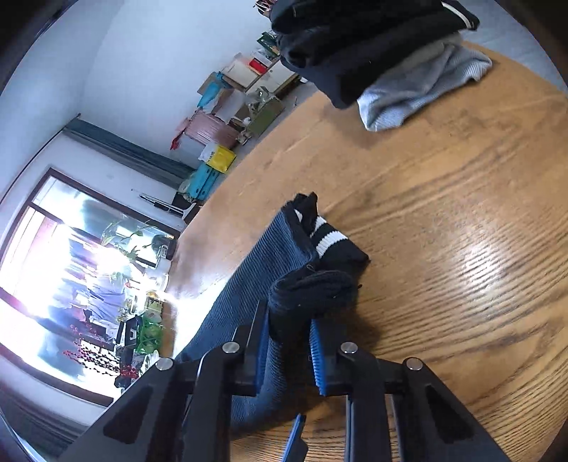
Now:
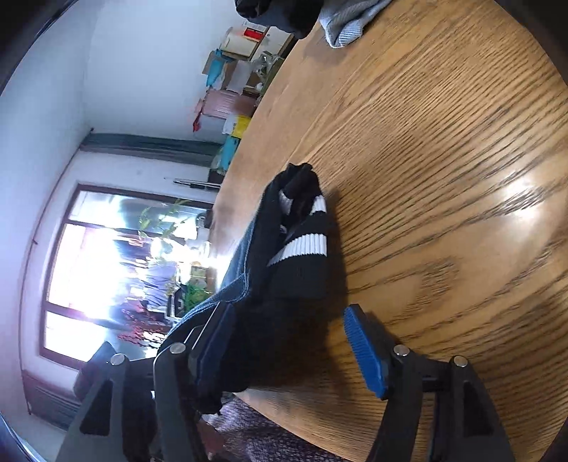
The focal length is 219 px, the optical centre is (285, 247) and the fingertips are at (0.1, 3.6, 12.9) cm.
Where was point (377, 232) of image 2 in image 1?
[393, 345]
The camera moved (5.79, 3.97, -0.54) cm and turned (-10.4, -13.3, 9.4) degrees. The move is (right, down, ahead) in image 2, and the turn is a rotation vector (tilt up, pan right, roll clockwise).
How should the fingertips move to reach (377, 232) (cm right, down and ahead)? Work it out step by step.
Same point in image 1: (393, 345)
Lens distortion: too large to triangulate
Depth by eye ≈ 12.2 cm
Right of the camera ≈ 5.5 cm
Down from the camera ≈ -0.9 cm
Offset = (right, down, depth) - fingertips = (5.5, -0.9, 12.2) - (0.1, 3.6, 12.9) = (5.4, -4.5, -0.7) cm
Between the fingers? no
